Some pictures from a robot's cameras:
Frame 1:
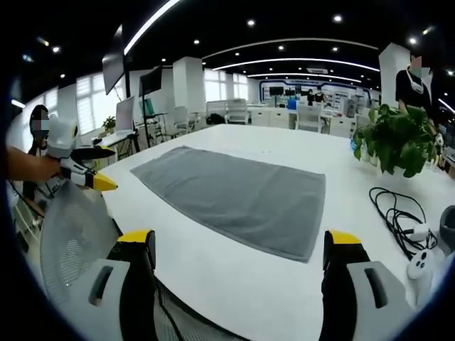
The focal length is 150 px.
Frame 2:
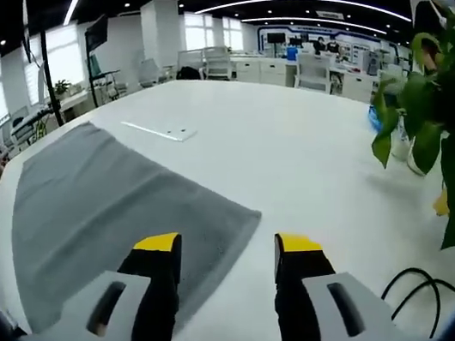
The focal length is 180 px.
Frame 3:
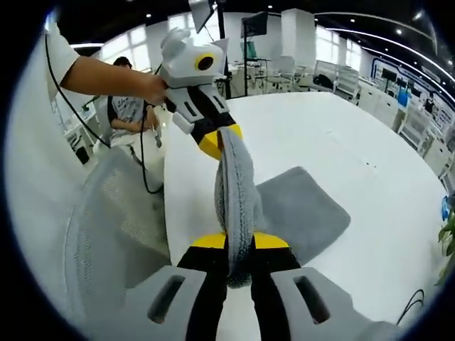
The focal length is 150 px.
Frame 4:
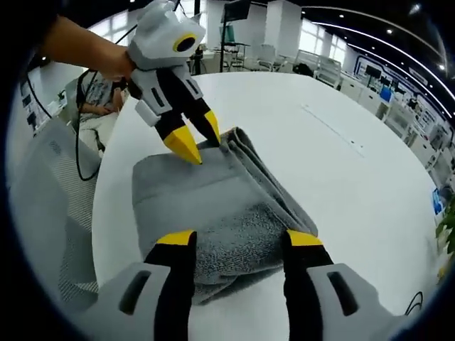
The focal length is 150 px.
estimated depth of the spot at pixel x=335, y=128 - 35.8 centimeters
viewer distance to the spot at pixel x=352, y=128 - 37.4 centimeters
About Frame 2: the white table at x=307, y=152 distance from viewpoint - 31.4 centimeters
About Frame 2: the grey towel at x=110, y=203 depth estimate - 23.2 centimeters
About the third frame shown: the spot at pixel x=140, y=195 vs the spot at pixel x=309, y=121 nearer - the spot at pixel x=140, y=195
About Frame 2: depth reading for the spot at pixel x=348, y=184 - 23.8 centimeters
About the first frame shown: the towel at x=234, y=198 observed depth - 38.7 centimeters
